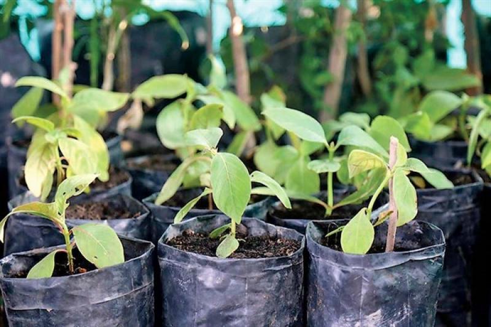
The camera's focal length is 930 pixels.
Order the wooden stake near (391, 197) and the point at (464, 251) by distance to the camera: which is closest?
the wooden stake near (391, 197)

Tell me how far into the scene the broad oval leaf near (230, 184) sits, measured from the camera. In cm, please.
about 81.3 cm

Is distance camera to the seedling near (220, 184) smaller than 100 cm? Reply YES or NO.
YES

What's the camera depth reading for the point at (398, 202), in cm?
about 81.2 cm

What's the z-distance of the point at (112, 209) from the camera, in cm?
about 99.5 cm

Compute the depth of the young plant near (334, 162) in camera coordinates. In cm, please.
about 91.3 cm

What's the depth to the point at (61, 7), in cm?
about 120.2 cm

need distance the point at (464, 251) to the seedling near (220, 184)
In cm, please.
about 32.8 cm

